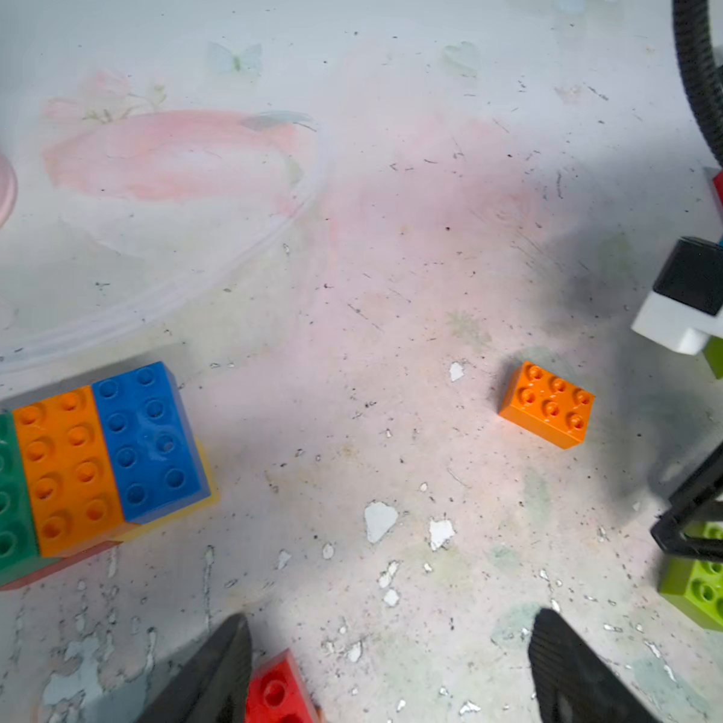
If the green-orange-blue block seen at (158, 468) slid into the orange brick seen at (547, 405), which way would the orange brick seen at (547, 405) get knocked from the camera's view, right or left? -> right
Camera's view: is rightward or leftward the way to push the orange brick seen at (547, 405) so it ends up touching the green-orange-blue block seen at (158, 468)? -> leftward
